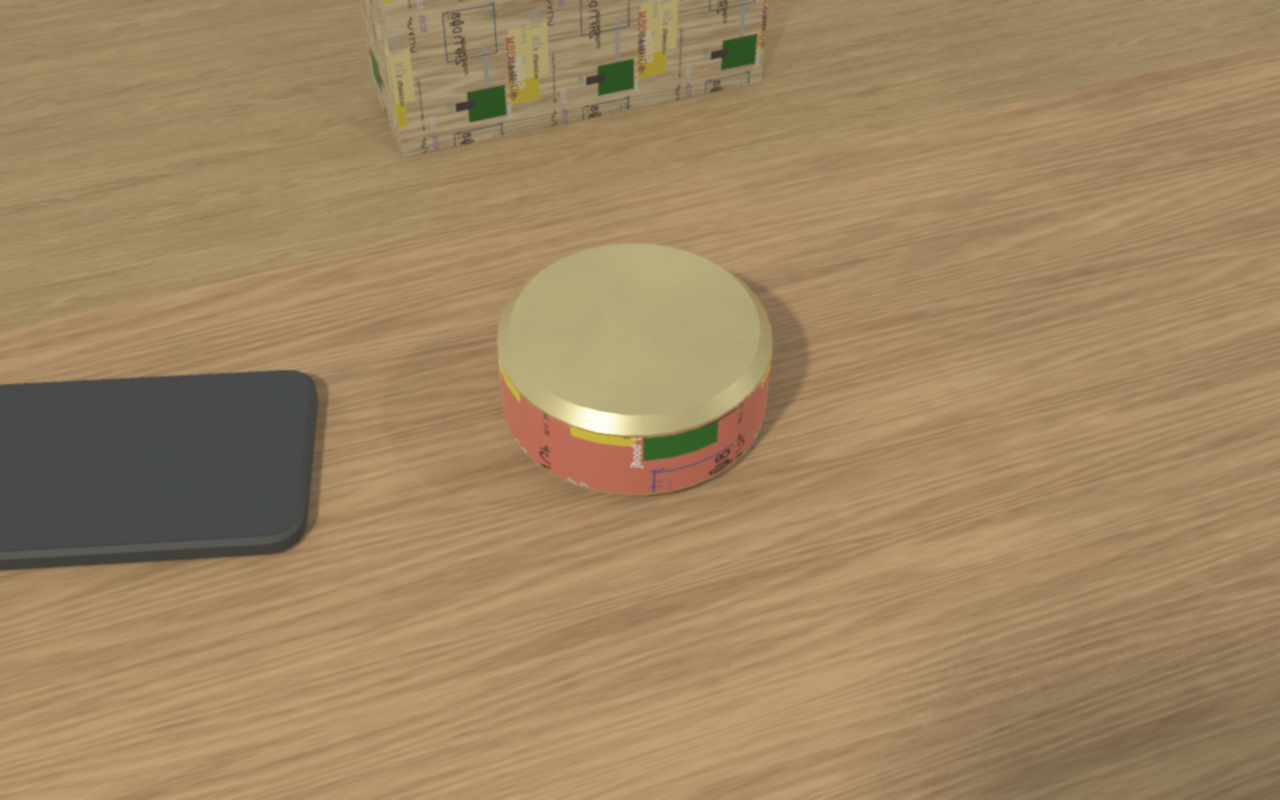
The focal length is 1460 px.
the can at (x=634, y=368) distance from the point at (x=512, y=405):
40 mm
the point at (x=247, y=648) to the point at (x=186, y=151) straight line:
1431 mm
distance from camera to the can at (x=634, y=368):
436 mm
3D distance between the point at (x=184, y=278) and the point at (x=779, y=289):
1189 mm
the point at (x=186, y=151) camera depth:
1725 mm
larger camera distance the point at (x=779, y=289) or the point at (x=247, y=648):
The point at (x=779, y=289)
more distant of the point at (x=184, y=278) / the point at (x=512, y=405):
The point at (x=184, y=278)
